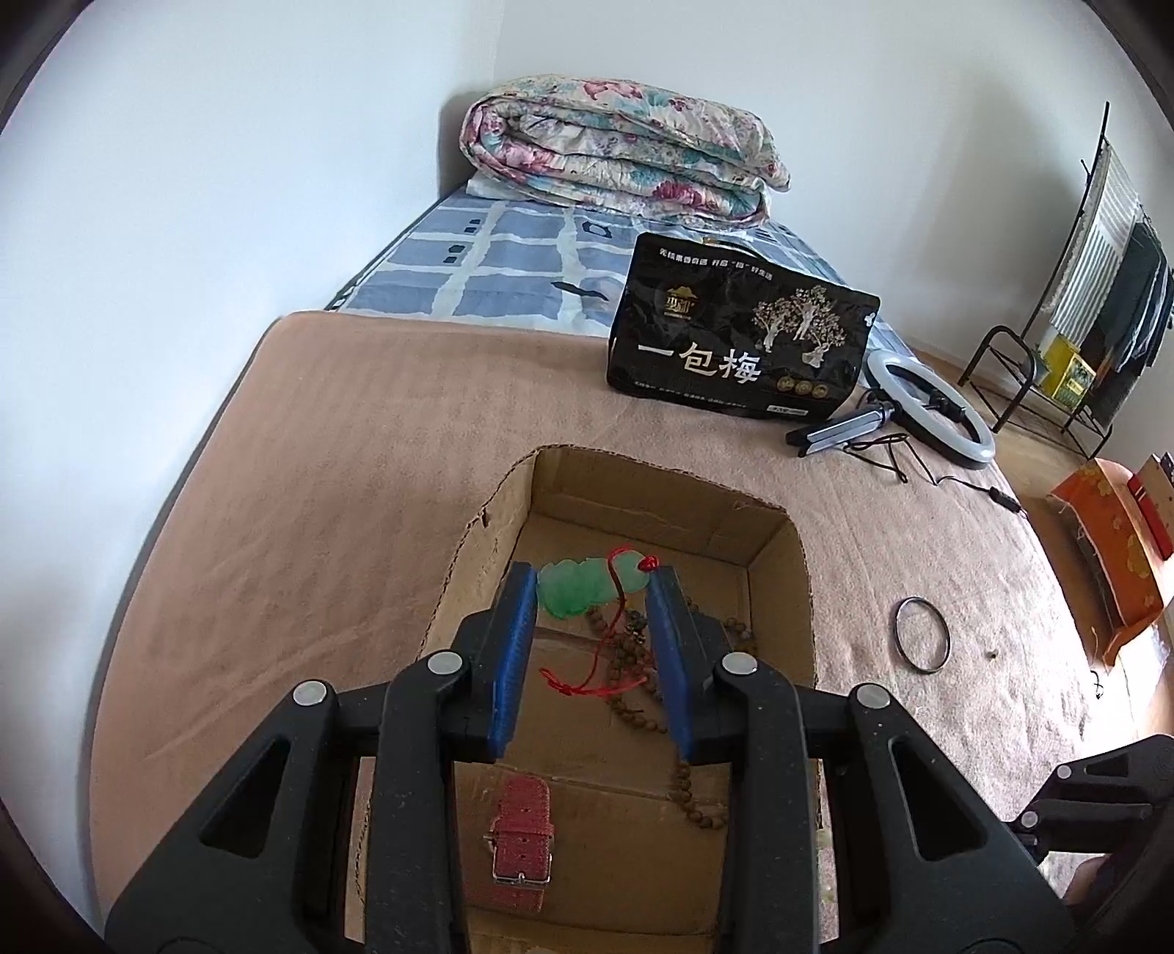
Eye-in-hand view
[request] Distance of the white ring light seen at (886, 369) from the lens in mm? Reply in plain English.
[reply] Maybe 532 mm.
